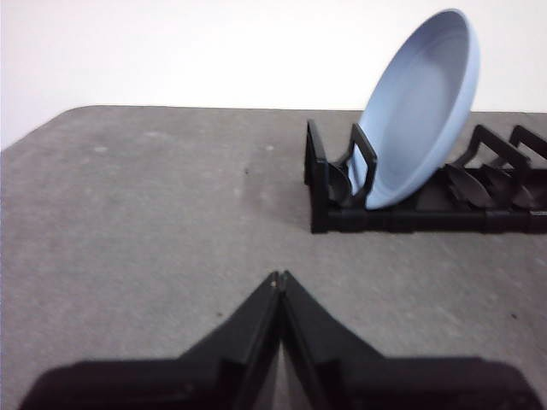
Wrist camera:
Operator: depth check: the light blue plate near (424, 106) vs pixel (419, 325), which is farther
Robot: The light blue plate near (424, 106)
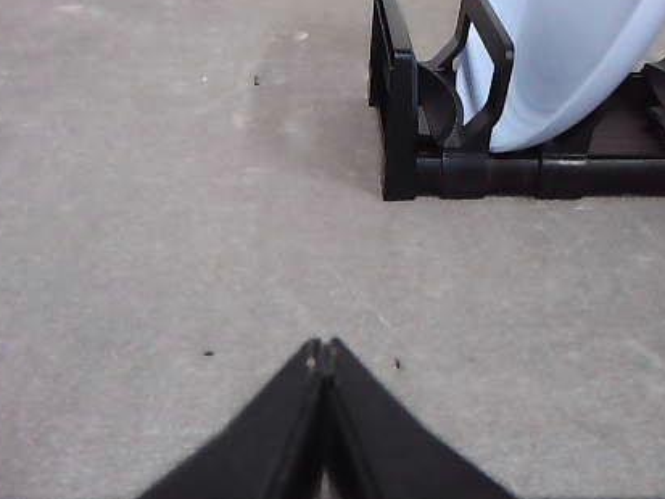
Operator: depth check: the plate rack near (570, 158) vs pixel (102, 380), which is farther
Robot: The plate rack near (570, 158)
